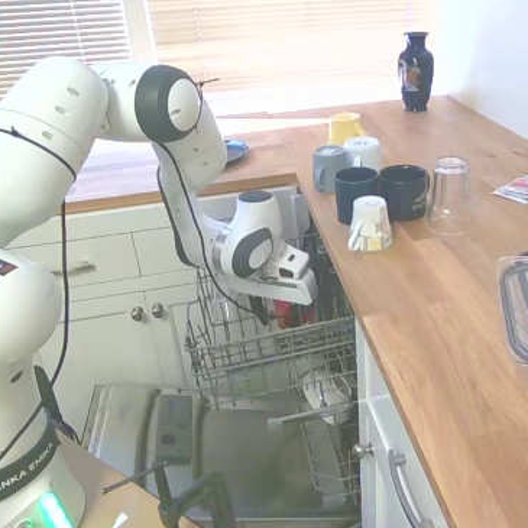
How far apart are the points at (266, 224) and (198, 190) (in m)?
0.20
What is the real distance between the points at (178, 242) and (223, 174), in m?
0.22
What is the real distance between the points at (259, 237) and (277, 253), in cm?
10.4
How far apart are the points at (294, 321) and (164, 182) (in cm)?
45.7
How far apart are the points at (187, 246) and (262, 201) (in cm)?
16.3
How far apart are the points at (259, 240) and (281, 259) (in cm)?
12.0
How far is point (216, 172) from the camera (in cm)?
90.2
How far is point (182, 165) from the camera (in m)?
0.88
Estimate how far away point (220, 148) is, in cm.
89.0
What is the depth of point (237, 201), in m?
1.09
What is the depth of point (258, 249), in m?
1.04
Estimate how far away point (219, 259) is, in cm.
104.0
